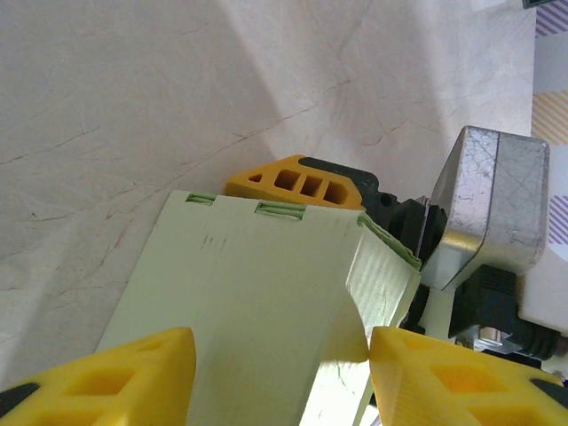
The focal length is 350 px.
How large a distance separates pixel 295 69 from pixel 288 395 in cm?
17.0

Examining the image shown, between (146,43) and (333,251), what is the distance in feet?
0.380

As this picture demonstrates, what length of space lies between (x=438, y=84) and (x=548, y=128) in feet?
1.346

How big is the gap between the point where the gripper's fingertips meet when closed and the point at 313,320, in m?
0.012

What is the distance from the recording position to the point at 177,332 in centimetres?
8.5

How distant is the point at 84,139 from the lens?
0.130 meters

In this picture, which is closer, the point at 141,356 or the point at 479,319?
the point at 141,356

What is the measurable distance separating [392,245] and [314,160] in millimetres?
72

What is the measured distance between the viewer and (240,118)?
17.6cm

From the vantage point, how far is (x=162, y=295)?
129 mm

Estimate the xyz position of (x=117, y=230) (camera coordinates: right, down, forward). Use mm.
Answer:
(-66, 7, 141)

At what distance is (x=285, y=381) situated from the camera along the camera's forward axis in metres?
0.087

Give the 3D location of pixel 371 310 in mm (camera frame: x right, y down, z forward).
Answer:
(27, 28, 101)

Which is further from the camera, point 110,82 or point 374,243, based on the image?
point 110,82

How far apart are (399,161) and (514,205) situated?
20.2 cm

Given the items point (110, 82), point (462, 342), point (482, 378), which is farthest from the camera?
point (110, 82)

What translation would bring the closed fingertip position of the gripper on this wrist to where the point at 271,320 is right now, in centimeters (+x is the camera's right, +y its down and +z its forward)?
(-0.3, -0.6, 0.3)

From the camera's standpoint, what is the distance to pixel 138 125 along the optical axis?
14.3cm

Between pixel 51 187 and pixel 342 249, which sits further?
pixel 51 187

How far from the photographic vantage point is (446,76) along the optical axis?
0.332 m

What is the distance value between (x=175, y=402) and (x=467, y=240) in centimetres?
8.4

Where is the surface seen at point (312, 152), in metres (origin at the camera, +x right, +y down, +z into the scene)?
(0.021, -0.038, 0.215)

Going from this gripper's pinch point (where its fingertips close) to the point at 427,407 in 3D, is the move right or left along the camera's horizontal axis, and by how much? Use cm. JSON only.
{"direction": "right", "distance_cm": 2.5}

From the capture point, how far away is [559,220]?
0.608m

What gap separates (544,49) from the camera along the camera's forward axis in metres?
0.568

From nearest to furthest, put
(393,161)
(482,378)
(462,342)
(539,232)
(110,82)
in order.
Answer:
(482,378)
(539,232)
(462,342)
(110,82)
(393,161)

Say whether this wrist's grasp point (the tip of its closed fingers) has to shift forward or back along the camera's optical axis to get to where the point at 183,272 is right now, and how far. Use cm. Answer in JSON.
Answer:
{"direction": "forward", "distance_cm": 3.4}
